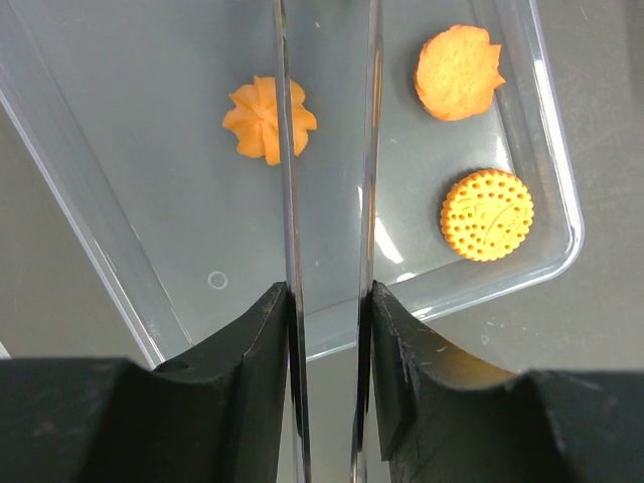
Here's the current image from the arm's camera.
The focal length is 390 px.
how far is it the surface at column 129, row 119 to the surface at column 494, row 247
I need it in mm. 201mm
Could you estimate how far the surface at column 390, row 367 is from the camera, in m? 0.095m
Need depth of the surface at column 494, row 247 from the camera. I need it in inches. 8.1in
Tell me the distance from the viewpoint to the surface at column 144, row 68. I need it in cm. 19.5cm
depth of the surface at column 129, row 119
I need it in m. 0.201m
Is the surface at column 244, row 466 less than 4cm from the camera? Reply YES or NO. NO
